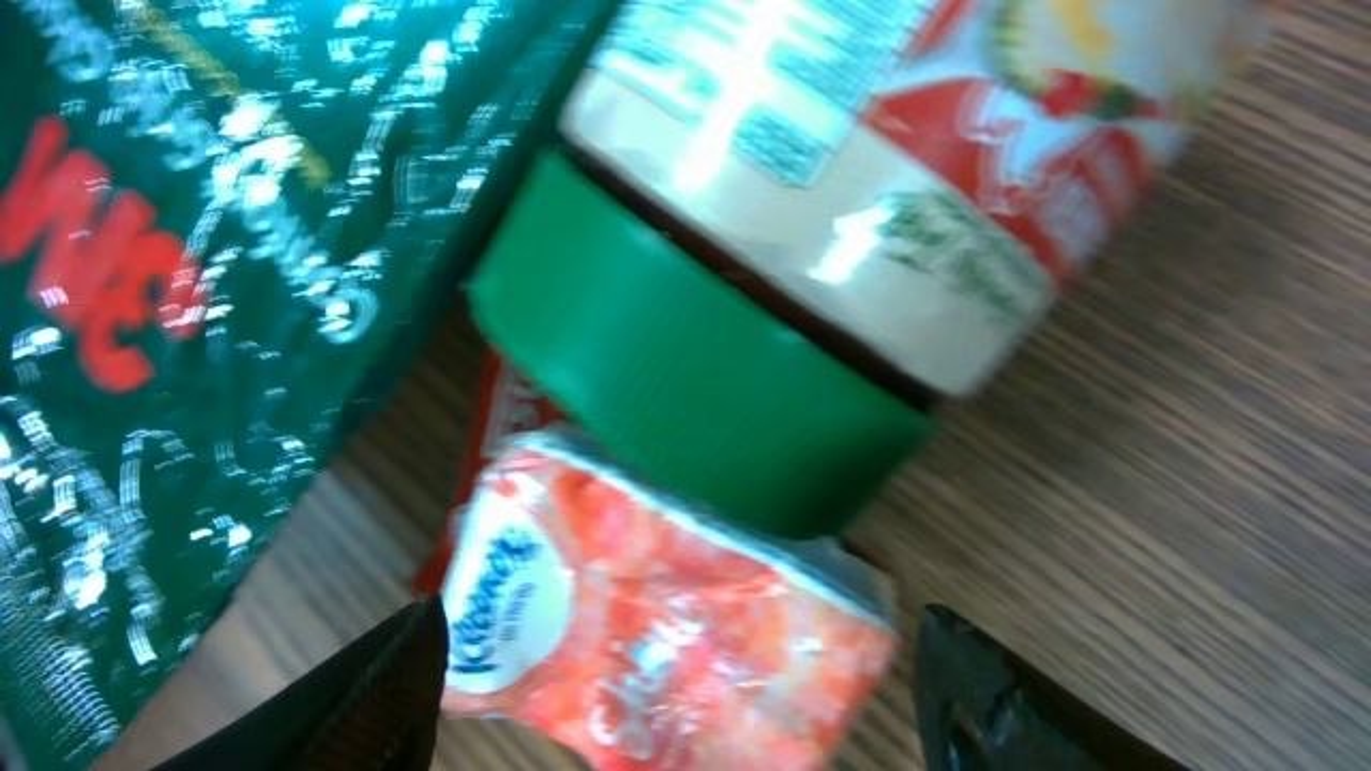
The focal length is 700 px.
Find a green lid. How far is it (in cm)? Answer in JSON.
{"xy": [731, 414], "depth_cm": 7.6}
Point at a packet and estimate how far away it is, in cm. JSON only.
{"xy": [678, 639], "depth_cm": 11.5}
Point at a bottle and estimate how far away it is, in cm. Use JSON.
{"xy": [860, 168], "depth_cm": 6.8}
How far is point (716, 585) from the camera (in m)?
0.113
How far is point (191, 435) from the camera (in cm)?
12.1
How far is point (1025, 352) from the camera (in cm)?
12.0
